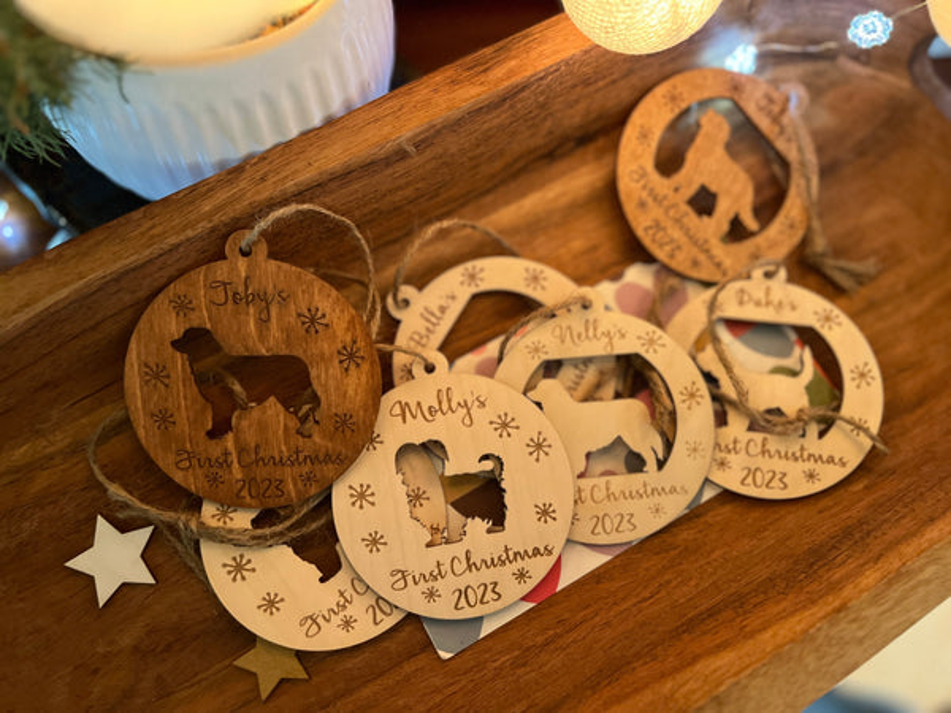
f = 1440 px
3D distance between the wooden star cutout near 114,558 and the small gold star near 271,666: 62 millimetres
the small gold star near 271,666 span across: 22 millimetres
the wooden star cutout near 114,558 - width: 25 millimetres
the dog silhouette cutout near 248,382 major axis length: 54 millimetres
depth at the wooden star cutout near 114,558: 459 millimetres
